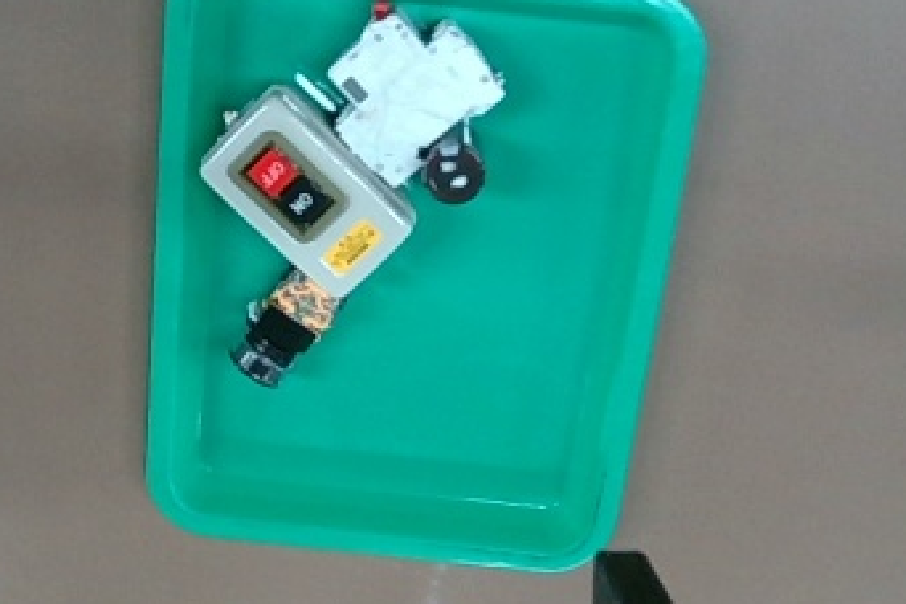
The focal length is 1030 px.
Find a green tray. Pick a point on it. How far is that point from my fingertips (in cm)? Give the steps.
Where the fingertips would meet: at (296, 574), depth ≈ 16.4 cm
Green tray: at (454, 425), depth ≈ 58.7 cm
Forward = object depth − fingertip depth = 58.7 − 16.4 = 42.3 cm
Right of the fingertips ≈ 6.4 cm
Down from the fingertips ≈ 7.4 cm
Distance = √(forward² + right² + down²) = √(42.3² + 6.4² + 7.4²) = 43.4 cm
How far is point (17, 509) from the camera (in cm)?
62.1
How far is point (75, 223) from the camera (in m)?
0.57
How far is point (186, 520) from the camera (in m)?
0.58
